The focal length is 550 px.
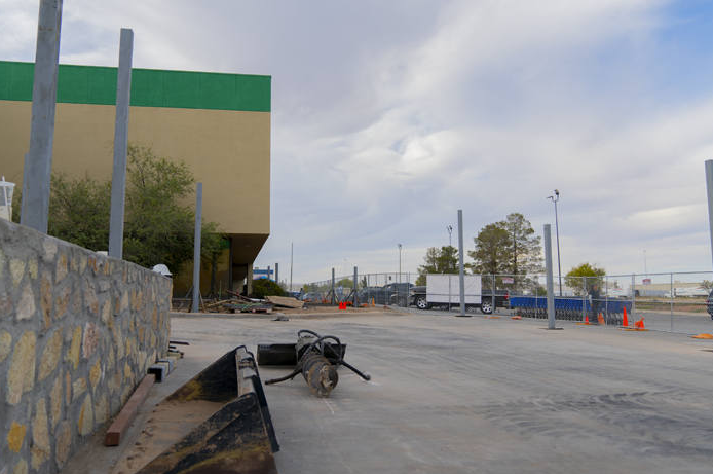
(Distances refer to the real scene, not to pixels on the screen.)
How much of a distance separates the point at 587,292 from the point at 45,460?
85.1ft

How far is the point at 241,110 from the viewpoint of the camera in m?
34.6

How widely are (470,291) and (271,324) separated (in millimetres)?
18277

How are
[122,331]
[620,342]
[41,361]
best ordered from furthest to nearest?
[620,342] > [122,331] > [41,361]

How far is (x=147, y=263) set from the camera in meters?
30.7

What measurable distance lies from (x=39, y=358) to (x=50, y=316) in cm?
27

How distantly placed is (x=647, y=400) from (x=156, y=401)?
593 centimetres

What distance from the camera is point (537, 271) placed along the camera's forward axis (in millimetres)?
68935

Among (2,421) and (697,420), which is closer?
(2,421)

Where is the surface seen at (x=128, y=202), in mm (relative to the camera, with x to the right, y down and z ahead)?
(-13805, -2121, 32557)

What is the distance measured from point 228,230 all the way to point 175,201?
3.82m

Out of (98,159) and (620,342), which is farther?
(98,159)

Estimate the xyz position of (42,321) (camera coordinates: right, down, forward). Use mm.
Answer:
(-1820, 488, 3119)

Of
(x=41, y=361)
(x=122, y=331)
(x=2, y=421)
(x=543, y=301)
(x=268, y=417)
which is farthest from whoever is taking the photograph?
(x=543, y=301)

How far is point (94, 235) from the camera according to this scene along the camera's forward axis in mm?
30370

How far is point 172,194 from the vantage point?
32237 mm

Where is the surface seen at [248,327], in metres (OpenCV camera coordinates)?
(-3.72, 3.09, 18.68)

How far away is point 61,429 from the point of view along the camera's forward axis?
3.62 metres

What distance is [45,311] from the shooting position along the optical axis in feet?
10.4

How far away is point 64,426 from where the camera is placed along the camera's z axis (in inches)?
145

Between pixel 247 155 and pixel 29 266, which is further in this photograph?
pixel 247 155

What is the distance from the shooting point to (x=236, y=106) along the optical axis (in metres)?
34.7

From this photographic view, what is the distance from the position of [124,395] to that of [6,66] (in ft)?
115
